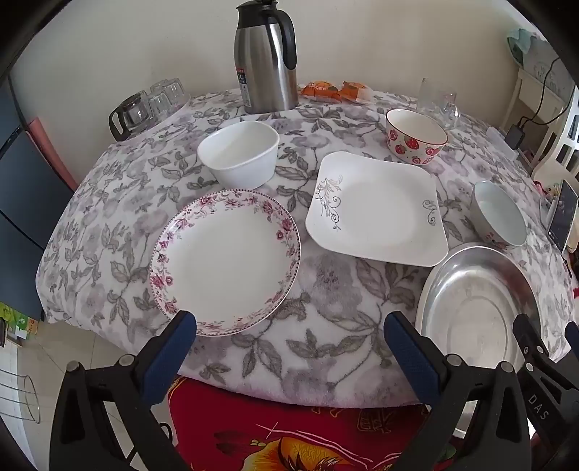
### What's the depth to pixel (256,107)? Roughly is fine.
41 cm

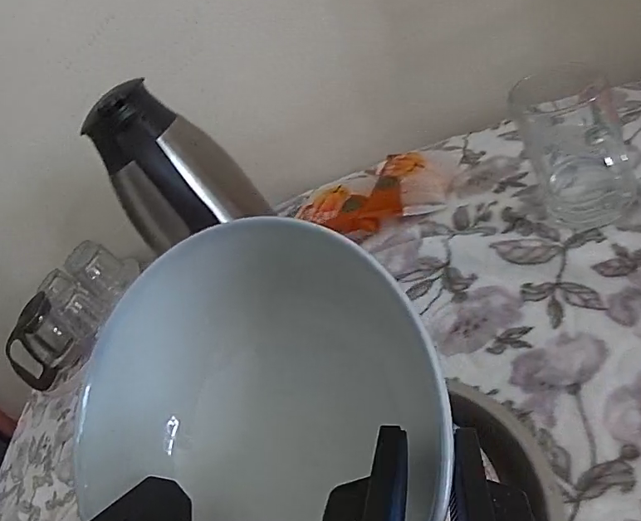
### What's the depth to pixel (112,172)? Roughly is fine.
47 cm

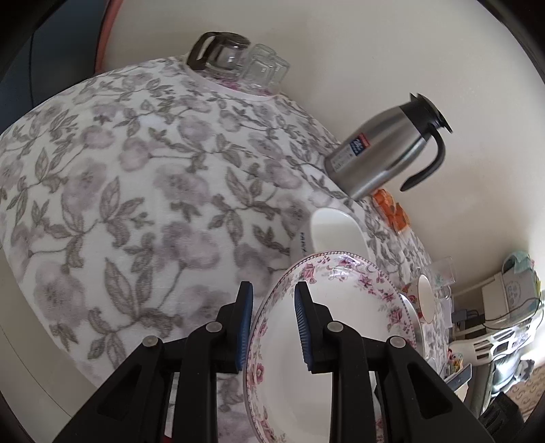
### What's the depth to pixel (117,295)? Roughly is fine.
15 cm

